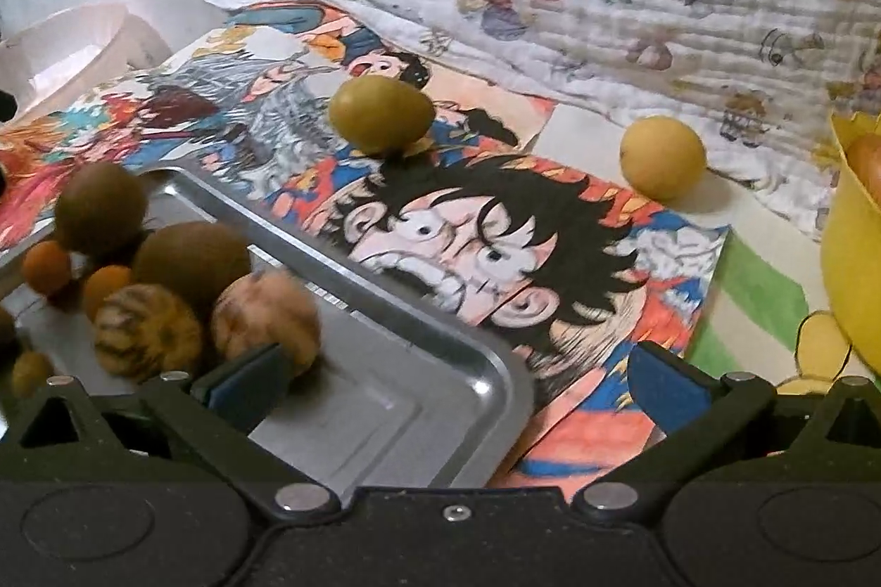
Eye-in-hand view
Query: Drawing a vertical line through the round yellow pear at <661, 157>, how many of the greenish-yellow pear at <380, 114> and the round yellow pear at <661, 157> lie strictly to its right in the picture: none or one?
Result: none
Query: If a plate must go to the right of both the round yellow pear at <661, 157> and the greenish-yellow pear at <380, 114> in the image, which one must it go beside, the round yellow pear at <661, 157> or the greenish-yellow pear at <380, 114>?
Result: the round yellow pear
